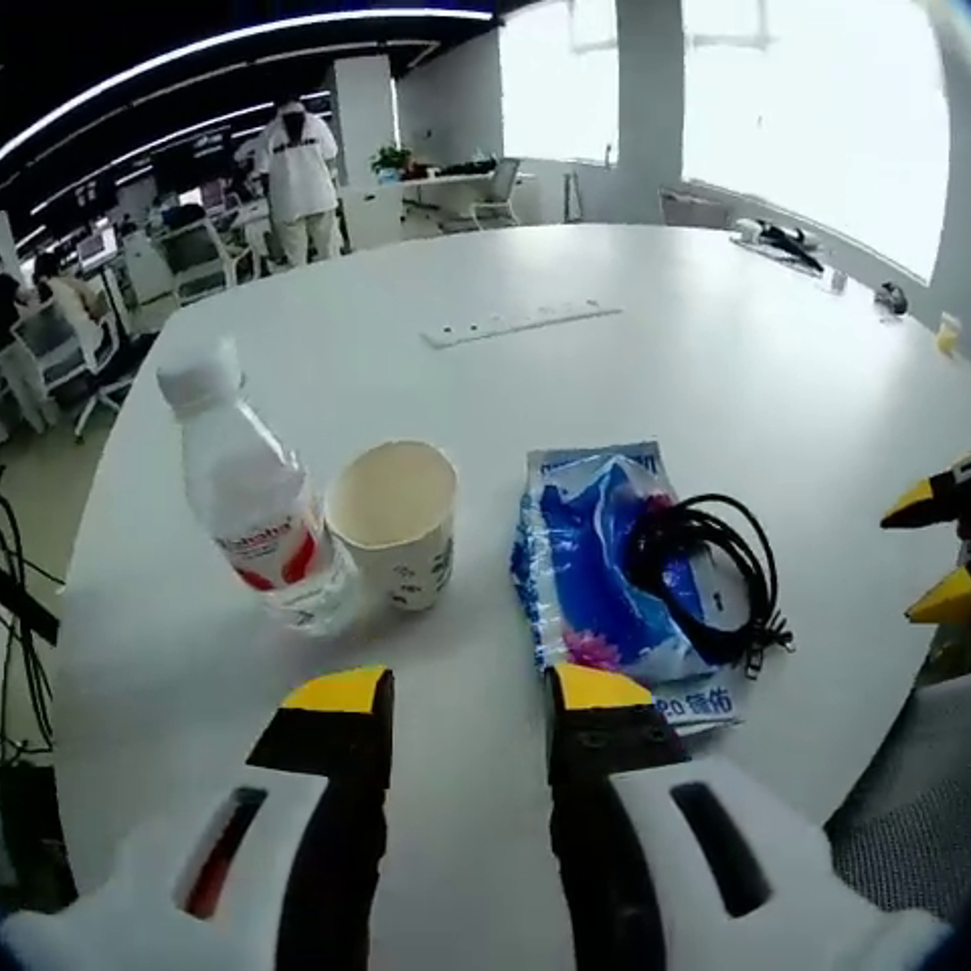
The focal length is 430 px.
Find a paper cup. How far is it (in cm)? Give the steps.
Pixel: (391, 500)
Edges: (386, 596), (394, 441)
Size in pixels = √((394 − 386)² + (596 − 441)²) = 155 px
True size ≈ 8.5 cm
Depth = focal length × true size / size in pixels = 430 × 8.5 / 155 = 23.6 cm
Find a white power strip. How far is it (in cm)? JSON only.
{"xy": [442, 334], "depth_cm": 51.1}
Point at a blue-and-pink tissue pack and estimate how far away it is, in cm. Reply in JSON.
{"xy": [585, 496], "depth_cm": 25.8}
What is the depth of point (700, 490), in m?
0.306
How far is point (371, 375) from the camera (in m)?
0.449
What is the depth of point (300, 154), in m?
1.795
